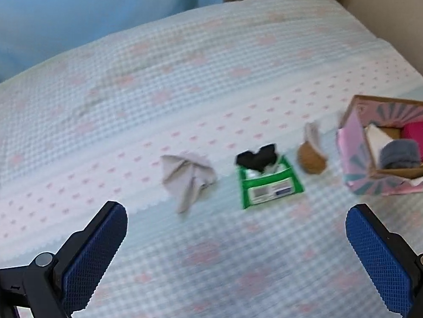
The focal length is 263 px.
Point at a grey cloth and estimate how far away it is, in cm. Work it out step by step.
Pixel: (187, 178)
Edge pixels: (165, 188), (211, 165)
Span in the image = sqrt((211 - 165)**2 + (188 - 165)**2) = 51 px
Real span ~ 9.5 cm
Distance = focal length * real span / span in the image = 263 * 9.5 / 51 = 49.0 cm
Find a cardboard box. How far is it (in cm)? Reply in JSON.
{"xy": [361, 177], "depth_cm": 44.0}
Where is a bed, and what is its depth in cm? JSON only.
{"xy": [136, 109], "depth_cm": 55.4}
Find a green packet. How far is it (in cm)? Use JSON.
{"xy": [270, 187], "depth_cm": 45.0}
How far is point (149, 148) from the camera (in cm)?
50.3
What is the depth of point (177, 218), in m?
0.429
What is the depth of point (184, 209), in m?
0.439
